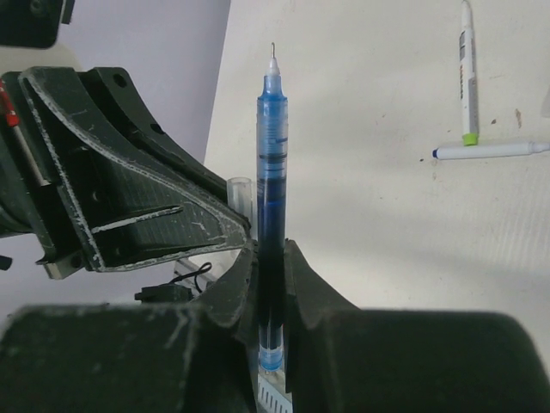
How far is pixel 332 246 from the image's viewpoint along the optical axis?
38.4 centimetres

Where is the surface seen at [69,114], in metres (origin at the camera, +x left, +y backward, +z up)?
(0.091, -0.146, 0.042)

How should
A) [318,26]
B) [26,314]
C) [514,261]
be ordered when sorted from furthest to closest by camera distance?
[318,26] → [514,261] → [26,314]

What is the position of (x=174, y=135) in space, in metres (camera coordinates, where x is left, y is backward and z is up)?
(0.238, -0.776, 0.170)

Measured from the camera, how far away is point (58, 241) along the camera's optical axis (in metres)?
0.162

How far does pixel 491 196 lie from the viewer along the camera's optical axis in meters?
0.251

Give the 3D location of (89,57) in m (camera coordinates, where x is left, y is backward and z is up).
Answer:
(0.376, -0.668, 0.306)

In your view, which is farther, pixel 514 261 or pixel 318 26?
pixel 318 26

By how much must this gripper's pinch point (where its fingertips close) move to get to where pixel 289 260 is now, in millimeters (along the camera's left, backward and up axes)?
(-6, 32, 0)

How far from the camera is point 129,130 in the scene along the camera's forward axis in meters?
0.172

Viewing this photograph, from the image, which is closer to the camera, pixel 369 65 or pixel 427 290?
pixel 427 290

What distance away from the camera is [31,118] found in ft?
0.487

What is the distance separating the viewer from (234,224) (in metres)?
0.148

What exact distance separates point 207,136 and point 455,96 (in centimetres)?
63.2

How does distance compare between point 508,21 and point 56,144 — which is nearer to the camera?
point 56,144

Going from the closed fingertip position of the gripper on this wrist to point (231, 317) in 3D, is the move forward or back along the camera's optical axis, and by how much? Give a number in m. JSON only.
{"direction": "back", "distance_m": 0.081}

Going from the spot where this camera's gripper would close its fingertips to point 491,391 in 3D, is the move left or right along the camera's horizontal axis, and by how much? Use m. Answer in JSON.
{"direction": "right", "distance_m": 0.021}

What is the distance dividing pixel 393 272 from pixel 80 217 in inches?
10.26

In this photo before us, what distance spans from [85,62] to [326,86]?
52.3cm

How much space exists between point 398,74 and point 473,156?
12.7 centimetres

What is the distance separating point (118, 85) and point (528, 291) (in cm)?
28.6

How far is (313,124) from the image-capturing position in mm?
443

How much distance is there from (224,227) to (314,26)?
16.71 inches

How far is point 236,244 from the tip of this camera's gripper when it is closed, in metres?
0.017

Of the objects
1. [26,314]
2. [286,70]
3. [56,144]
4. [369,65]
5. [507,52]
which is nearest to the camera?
[26,314]

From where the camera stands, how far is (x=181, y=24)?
0.765 meters

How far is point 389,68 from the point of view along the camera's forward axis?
34.9cm
